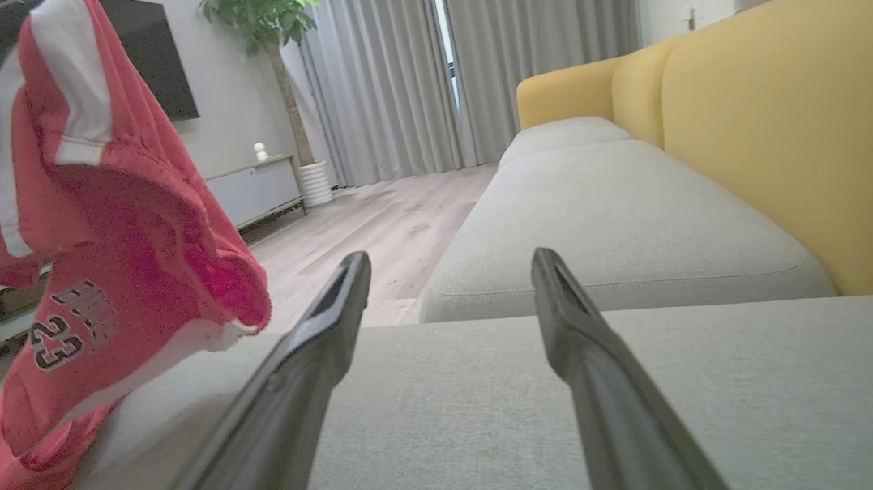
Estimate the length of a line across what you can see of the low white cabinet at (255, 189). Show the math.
Actual size ≈ 34.5 cm
Endpoints: (248, 166), (264, 217)
Size in the image = sqrt((264 - 248)^2 + (217 - 166)^2) = 53 px
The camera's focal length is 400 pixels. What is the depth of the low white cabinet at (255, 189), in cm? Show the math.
Distance = focal length * actual size / size in the image = 400 * 34.5 / 53 = 260.4 cm
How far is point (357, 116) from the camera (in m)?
3.823
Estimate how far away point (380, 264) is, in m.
1.741
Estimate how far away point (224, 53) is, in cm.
289.4
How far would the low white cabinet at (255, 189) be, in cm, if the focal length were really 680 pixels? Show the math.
Distance = focal length * actual size / size in the image = 680 * 34.5 / 53 = 442.6 cm
